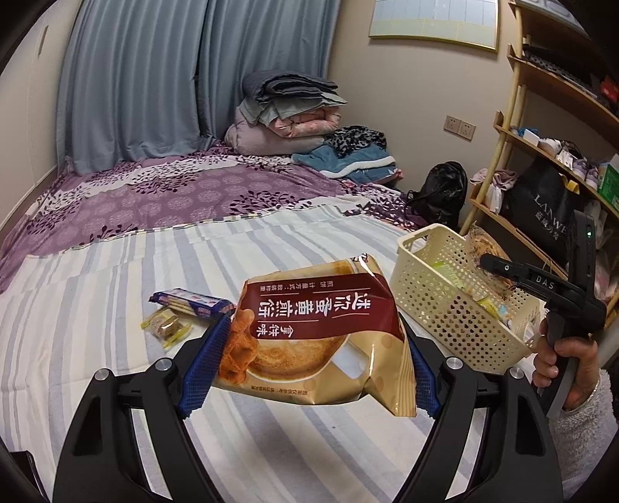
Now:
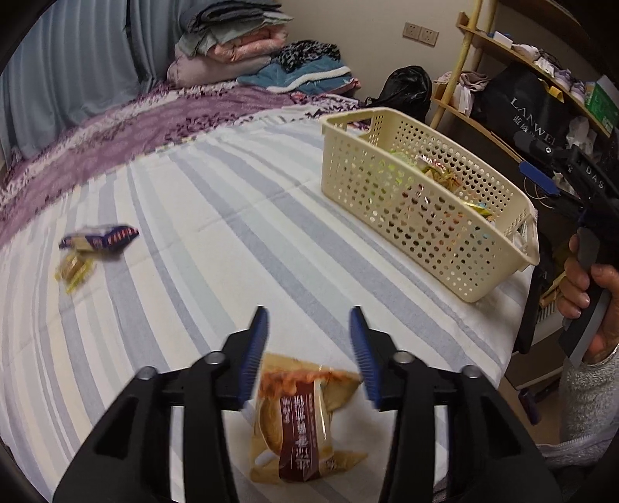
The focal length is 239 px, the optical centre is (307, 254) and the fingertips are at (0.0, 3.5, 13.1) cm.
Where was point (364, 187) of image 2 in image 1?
[422, 298]
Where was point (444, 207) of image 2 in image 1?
[478, 317]
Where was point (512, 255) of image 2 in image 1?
[520, 348]
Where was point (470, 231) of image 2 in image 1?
[494, 333]
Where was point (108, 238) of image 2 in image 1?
[217, 311]
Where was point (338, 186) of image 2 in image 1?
[402, 294]
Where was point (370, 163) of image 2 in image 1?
[431, 282]
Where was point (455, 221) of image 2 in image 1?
[484, 326]
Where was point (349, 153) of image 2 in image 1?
[417, 272]
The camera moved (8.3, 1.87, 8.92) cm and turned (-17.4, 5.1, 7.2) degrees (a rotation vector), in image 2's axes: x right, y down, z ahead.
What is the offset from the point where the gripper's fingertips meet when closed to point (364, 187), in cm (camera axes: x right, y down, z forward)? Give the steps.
In image 1: (422, 298)
Lens distortion: too large to triangulate
Depth ≈ 26.1 cm
Right of the camera ≈ 6.5 cm
Down from the camera ≈ -7.6 cm
From the fingertips = (right, down, depth) - fingertips = (6.5, -7.6, 26.1) - (0.0, 3.5, 13.1) = (6.5, -11.1, 13.0) cm
Between the fingers? no
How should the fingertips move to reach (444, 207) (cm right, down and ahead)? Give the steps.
In image 1: (478, 317)
Lens distortion: too large to triangulate
Depth ≈ 19.4 cm
Right of the camera ≈ 12.8 cm
Down from the camera ≈ -4.4 cm
From the fingertips = (right, down, depth) - fingertips = (12.8, -4.4, 19.4) - (0.0, 3.5, 13.1) = (12.8, -7.9, 6.3) cm
Between the fingers? no
